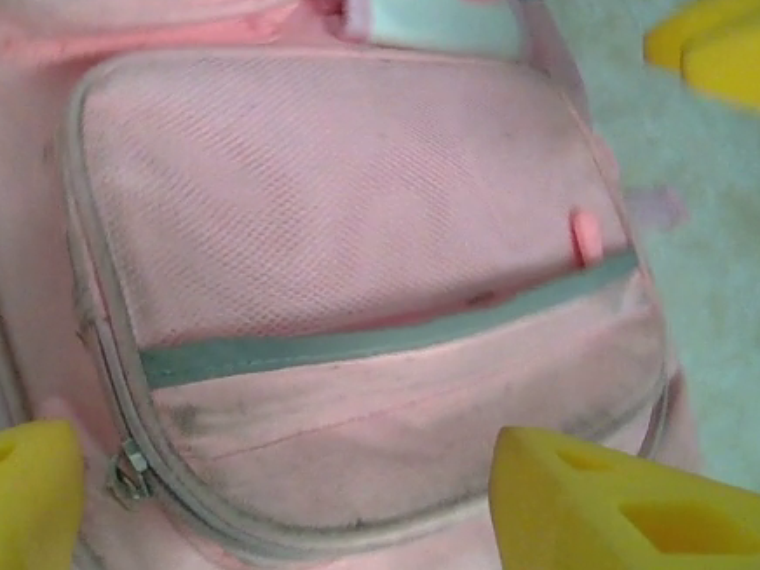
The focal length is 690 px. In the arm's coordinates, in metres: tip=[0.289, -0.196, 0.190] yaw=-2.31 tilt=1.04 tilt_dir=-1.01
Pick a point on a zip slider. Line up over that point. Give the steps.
Zip slider: at (129, 475)
Where the gripper would land: (158, 510)
Error right in the image ≈ -0.006 m
Error up in the image ≈ 0.007 m
Image right, in the arm's axes = (cos(yaw), sin(yaw)) = (cos(-2.31), sin(-2.31)) = (-0.674, -0.739)
Image up, in the arm's axes = (-sin(yaw), cos(yaw)) = (0.739, -0.674)
Move = error right * image right + error up * image up = -0.006 * (-0.674, -0.739) + 0.007 * (0.739, -0.674) = (0.009, 0.000) m
Target = tip + move = (0.289, -0.196) + (0.009, 0.000) = (0.298, -0.196) m
Length of the move = sqrt(0.009^2 + 0.000^2) = 0.009 m
Lined up before the move (within 0.02 m)? 0.009 < 0.02, so yes
